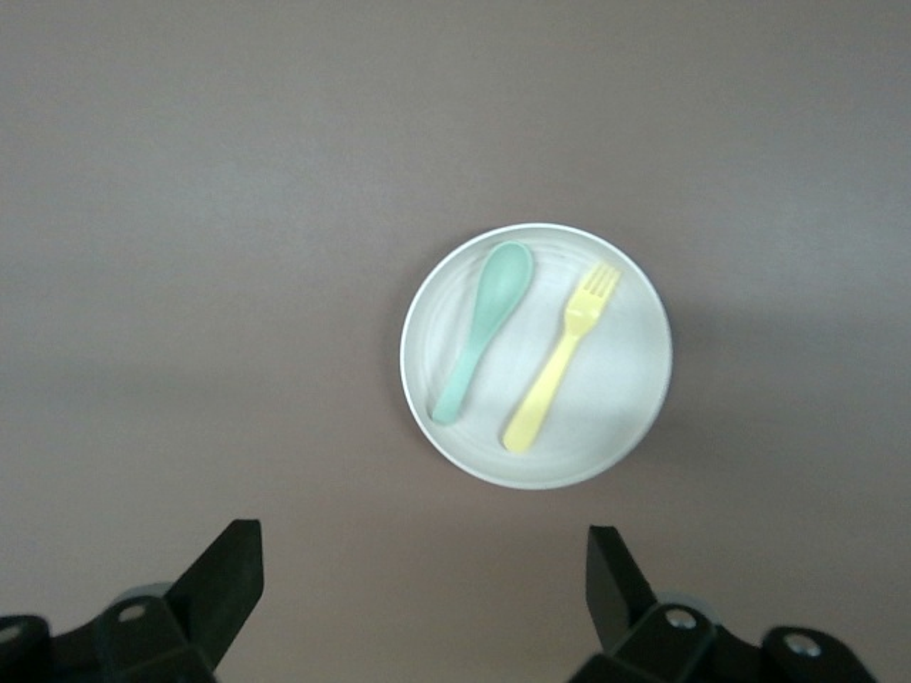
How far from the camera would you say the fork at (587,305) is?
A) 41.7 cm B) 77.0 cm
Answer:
A
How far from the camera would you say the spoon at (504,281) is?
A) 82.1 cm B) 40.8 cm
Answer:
B
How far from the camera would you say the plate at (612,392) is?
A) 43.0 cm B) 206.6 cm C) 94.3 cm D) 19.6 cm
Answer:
A
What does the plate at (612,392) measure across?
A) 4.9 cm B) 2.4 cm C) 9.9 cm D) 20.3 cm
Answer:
D
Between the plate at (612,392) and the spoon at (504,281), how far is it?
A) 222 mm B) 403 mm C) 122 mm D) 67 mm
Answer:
C
